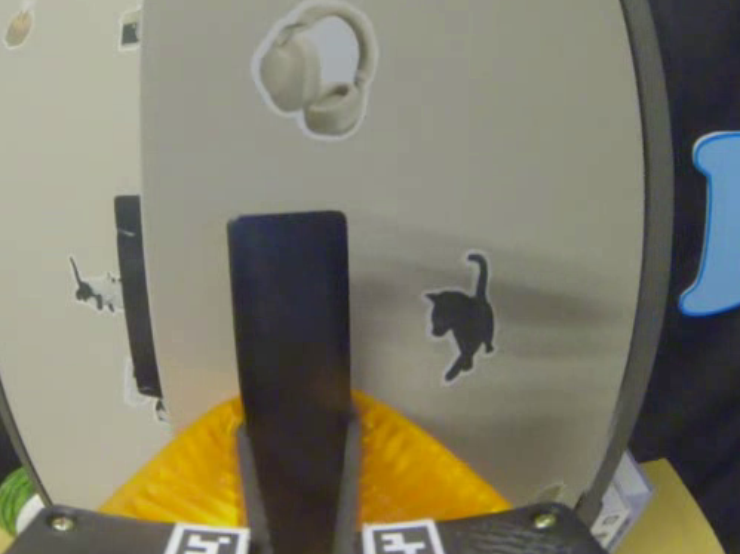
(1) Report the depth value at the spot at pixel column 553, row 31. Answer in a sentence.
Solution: The z-distance from the camera to the spot at pixel column 553, row 31 is 14.0 centimeters.
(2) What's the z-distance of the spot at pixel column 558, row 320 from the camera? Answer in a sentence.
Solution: The distance from the camera to the spot at pixel column 558, row 320 is 16.4 centimeters.
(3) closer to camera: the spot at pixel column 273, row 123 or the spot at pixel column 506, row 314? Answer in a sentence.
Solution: From the camera's viewpoint, the closer of the spot at pixel column 273, row 123 and the spot at pixel column 506, row 314 is the spot at pixel column 273, row 123.
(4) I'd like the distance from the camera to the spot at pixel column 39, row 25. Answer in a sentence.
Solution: Looking through the camera, the spot at pixel column 39, row 25 is about 14.2 centimeters away.
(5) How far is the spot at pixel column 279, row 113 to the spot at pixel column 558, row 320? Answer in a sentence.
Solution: The 3D distance between the spot at pixel column 279, row 113 and the spot at pixel column 558, row 320 comes to 12.6 centimeters.
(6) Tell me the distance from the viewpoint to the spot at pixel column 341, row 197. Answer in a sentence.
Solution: The distance between the camera and the spot at pixel column 341, row 197 comes out to 14.3 centimeters.
